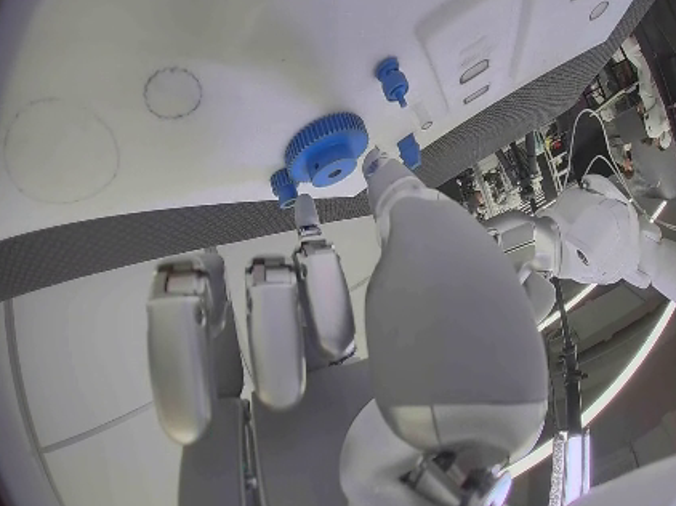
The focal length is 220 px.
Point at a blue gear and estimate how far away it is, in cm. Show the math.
Location: (325, 151)
Endpoints: (289, 169), (365, 131)
Size in the image = √((365 − 289)² + (169 − 131)²) = 85 px
Real size ≈ 5.7 cm
Depth = focal length × real size / size in the image = 220 × 5.7 / 85 = 14.8 cm
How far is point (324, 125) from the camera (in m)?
0.129
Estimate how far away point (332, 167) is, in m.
0.149
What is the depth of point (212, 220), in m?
0.186
